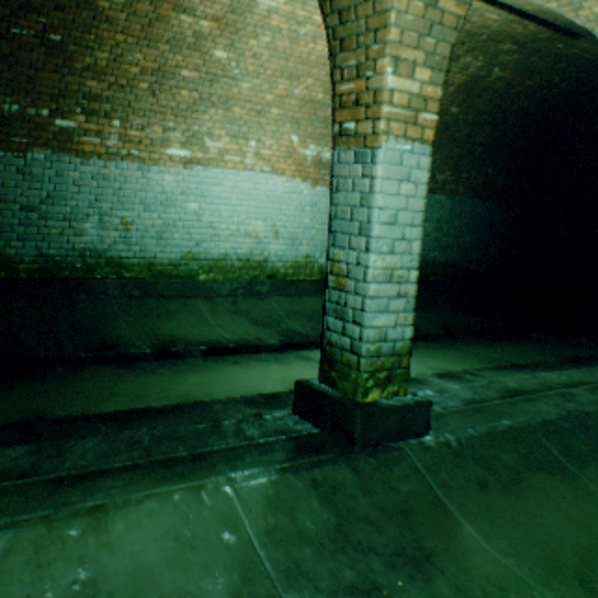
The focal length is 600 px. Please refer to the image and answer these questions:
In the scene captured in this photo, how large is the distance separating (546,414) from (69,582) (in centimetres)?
370

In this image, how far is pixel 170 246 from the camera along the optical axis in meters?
8.33

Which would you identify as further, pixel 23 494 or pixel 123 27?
pixel 123 27

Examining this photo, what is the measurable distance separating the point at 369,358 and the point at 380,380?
0.19m

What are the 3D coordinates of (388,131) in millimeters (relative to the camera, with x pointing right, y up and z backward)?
(546, 1048, -3633)

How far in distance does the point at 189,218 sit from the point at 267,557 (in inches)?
241

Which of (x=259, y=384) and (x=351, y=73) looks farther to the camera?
(x=259, y=384)

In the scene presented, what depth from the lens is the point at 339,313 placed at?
13.2 ft

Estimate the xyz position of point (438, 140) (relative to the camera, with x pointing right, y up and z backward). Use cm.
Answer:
(259, 301, -1113)

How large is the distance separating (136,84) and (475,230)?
7.73 meters

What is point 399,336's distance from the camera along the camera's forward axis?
158 inches

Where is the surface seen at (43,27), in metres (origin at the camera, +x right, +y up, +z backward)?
(-3.03, 3.21, -6.36)

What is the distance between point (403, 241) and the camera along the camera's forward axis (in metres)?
3.90

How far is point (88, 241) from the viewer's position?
7.59m

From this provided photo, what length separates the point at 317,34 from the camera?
8147 millimetres

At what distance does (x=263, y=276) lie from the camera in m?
9.43

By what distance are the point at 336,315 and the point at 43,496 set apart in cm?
203

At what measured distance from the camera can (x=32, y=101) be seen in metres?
6.72

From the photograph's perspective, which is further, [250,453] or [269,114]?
[269,114]

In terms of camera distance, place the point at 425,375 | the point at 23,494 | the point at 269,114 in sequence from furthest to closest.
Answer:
1. the point at 269,114
2. the point at 425,375
3. the point at 23,494

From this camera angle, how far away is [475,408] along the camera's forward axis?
4.88m

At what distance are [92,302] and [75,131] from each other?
221 cm

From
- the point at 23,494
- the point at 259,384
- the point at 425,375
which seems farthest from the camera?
the point at 425,375
